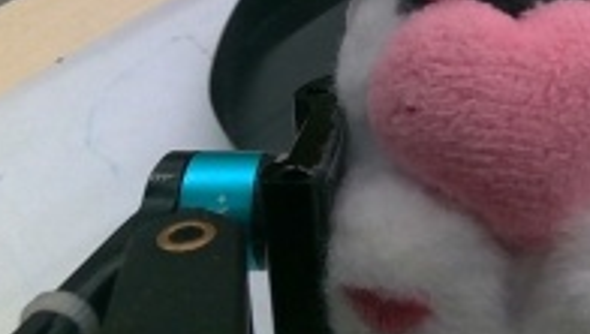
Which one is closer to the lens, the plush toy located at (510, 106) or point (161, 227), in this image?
The plush toy located at (510, 106)
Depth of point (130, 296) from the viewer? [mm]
Approximately 67 millimeters
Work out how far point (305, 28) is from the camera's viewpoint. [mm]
Approximately 349 millimeters
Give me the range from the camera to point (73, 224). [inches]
Approximately 12.3 inches
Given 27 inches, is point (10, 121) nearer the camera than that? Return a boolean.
True
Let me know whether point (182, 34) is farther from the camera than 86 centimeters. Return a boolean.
False
